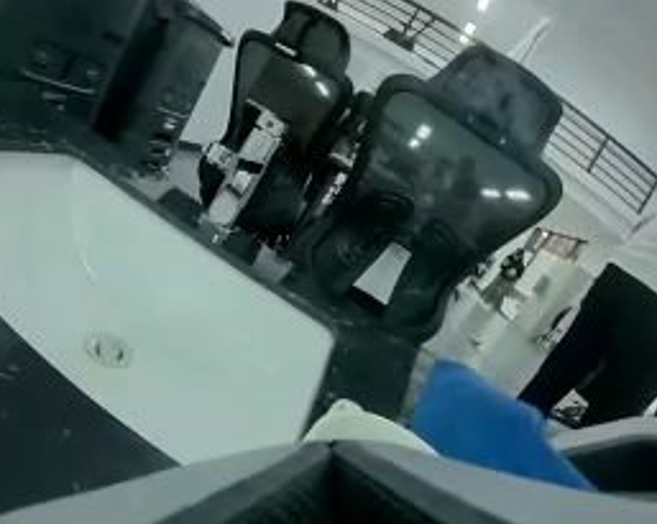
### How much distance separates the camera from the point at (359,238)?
approx. 104.0 centimetres

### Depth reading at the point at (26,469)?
approx. 12.0 centimetres

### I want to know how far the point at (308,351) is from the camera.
approx. 37.2 centimetres

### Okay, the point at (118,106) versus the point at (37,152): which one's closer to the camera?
the point at (37,152)

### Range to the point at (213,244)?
approx. 49.1 centimetres

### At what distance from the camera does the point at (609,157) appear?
approx. 476.0 centimetres

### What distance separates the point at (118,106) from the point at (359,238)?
approx. 137.5 centimetres

